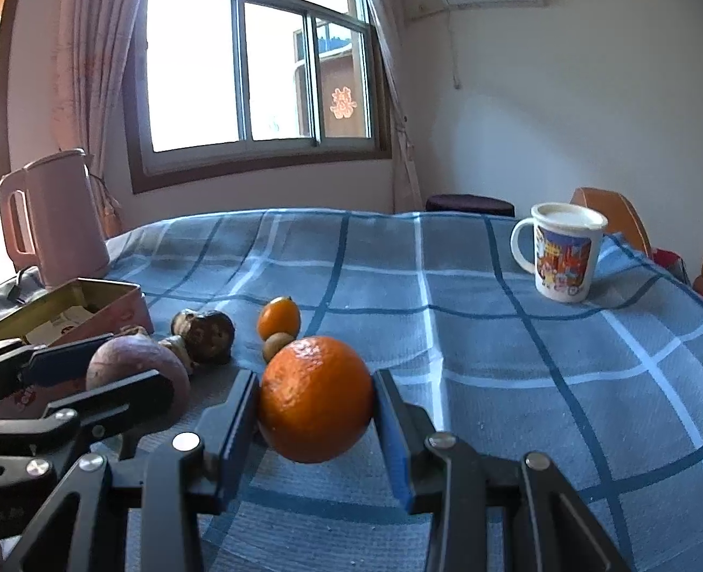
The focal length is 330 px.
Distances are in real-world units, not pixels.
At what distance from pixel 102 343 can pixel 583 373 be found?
0.32 m

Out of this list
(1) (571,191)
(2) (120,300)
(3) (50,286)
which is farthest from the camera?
(1) (571,191)

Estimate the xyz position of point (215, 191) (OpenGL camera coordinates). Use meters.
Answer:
(-0.597, 0.428, -1.343)

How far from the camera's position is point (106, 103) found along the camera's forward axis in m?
0.76

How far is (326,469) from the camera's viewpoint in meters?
0.15

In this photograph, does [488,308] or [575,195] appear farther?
[575,195]

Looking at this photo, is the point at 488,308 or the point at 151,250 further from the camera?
the point at 151,250

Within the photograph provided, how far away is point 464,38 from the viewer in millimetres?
1900

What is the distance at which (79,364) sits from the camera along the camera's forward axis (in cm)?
11.7

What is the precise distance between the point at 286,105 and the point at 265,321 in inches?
70.74

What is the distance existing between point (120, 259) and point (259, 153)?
1.22 m

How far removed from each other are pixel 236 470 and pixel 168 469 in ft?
0.06

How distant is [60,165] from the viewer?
0.33 metres

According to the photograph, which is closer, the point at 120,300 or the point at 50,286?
the point at 120,300

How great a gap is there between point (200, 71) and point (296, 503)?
167.2 centimetres

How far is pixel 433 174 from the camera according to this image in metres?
2.55

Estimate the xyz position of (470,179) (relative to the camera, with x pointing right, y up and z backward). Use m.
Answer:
(0.945, 0.830, -2.381)

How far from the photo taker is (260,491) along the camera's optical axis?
0.14 metres

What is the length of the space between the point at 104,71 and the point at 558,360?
4.432ft

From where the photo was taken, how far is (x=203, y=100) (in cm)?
125.5

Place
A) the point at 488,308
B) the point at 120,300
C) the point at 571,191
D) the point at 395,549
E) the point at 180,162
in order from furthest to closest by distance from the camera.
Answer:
the point at 571,191
the point at 180,162
the point at 488,308
the point at 120,300
the point at 395,549

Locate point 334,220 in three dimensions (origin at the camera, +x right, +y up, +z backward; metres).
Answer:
(-0.023, 0.094, -0.468)

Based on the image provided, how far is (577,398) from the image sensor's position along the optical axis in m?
0.19
